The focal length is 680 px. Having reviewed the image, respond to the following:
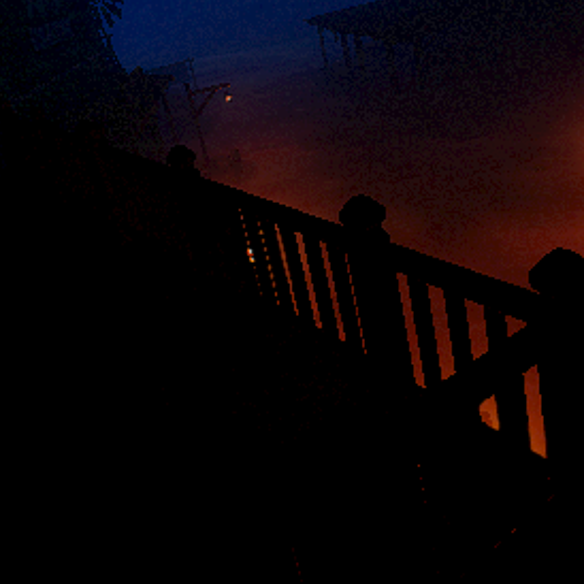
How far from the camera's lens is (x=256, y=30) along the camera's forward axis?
63828 millimetres

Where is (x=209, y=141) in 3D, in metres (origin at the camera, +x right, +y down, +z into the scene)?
(-3.69, -6.97, 30.44)

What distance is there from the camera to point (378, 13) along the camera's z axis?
29.1 meters

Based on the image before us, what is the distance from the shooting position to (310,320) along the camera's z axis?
12.3 feet

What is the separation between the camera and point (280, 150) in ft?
87.5

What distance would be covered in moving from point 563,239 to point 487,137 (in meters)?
8.77

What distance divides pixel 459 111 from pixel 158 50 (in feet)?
179

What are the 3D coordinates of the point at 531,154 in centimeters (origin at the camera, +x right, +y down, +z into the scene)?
(740, -432, 2029)

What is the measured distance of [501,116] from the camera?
80.5ft

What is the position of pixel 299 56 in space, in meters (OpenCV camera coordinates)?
(0.58, -17.96, 49.47)

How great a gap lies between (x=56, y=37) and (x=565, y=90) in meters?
16.9

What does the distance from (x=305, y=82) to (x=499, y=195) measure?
23.9 meters

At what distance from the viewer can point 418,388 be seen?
10.2ft

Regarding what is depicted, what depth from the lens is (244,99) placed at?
38.3 m

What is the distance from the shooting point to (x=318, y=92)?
35003 millimetres

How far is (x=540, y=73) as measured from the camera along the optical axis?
2467 cm

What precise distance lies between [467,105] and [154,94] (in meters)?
11.5
